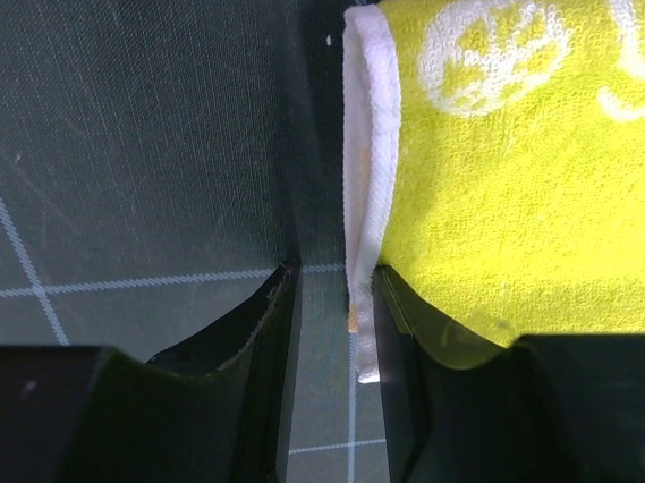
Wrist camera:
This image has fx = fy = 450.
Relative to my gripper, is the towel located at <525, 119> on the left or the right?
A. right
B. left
A
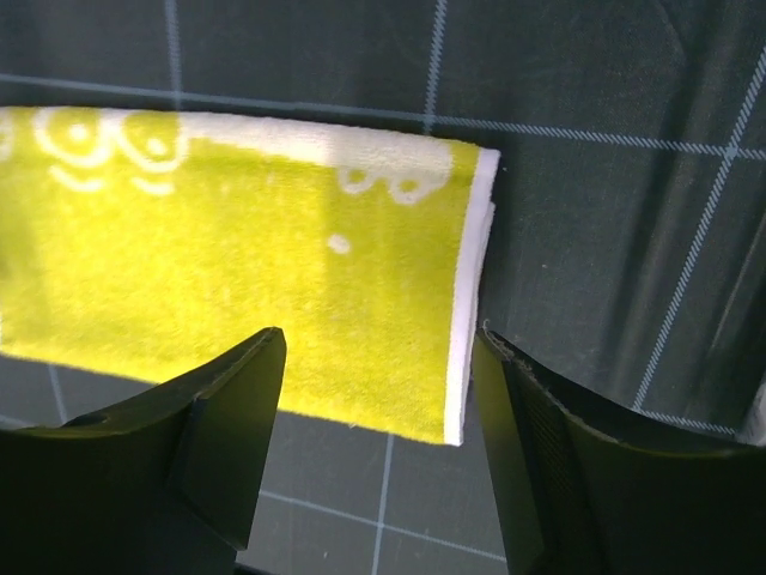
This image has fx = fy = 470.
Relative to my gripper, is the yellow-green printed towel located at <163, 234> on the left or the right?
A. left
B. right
A
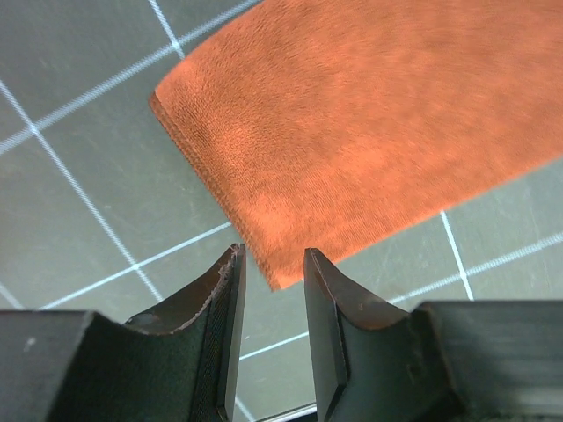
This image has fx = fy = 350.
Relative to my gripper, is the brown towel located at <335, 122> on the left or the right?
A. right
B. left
A
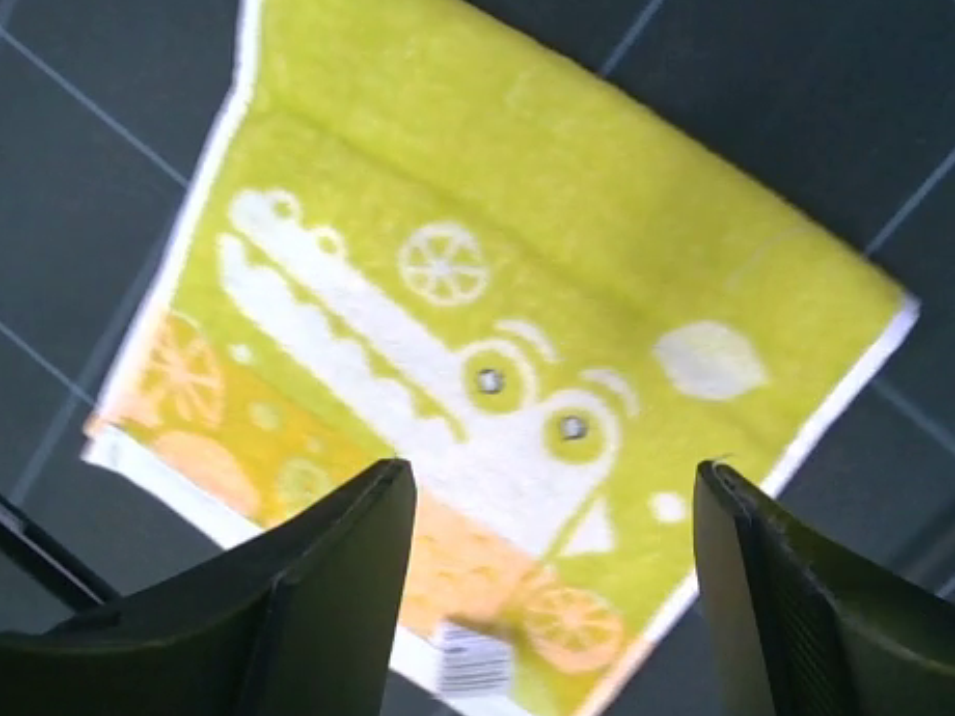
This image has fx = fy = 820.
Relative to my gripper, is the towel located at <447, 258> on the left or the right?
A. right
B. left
B
